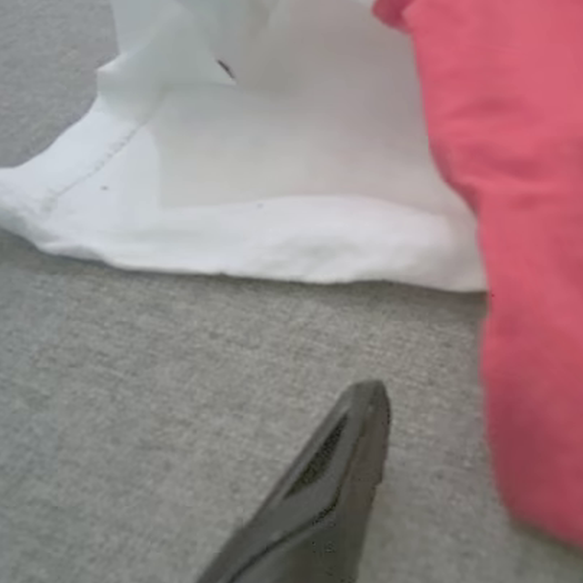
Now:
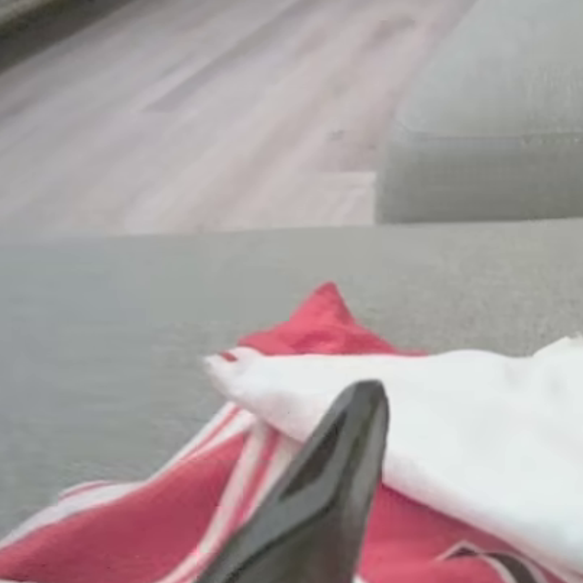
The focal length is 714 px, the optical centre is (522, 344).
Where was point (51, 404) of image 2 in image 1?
hidden
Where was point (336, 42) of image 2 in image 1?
out of view
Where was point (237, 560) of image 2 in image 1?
on the gripper
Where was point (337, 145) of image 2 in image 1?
out of view
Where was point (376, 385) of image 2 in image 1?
on the gripper
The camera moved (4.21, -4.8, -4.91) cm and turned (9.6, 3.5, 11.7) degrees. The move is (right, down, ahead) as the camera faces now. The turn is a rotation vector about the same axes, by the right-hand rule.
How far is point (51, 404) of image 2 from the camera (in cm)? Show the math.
Match in image 1: hidden, so can't triangulate
Depth by eye ≈ 25.9 cm
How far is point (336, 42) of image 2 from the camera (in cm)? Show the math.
Match in image 1: out of view, so can't triangulate
Depth by eye ≈ 180.2 cm
